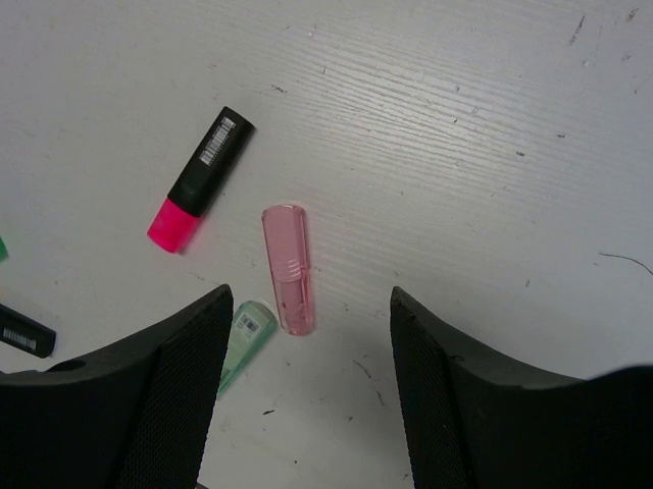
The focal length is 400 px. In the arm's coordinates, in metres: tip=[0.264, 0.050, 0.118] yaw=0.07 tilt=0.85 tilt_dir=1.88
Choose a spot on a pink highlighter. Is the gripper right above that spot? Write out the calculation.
Pink highlighter: pixel (201, 180)
Spot straight below the gripper: (362, 264)
Error right in the image ≈ -0.105 m
Error up in the image ≈ 0.053 m
Image right, in the arm's axes = (cos(yaw), sin(yaw)) = (cos(0.07), sin(0.07)) = (0.998, 0.070)
Image up, in the arm's axes = (-sin(yaw), cos(yaw)) = (-0.070, 0.998)
Move = error right · image right + error up · image up = -0.105 · (0.998, 0.070) + 0.053 · (-0.070, 0.998) = (-0.108, 0.046) m
New position = tip + move = (0.264, 0.050) + (-0.108, 0.046) = (0.156, 0.096) m
Length of the move = √((-0.108)² + 0.046²) = 0.117 m
Lined up (within 0.02 m)? 0.117 ≥ 0.02, so no
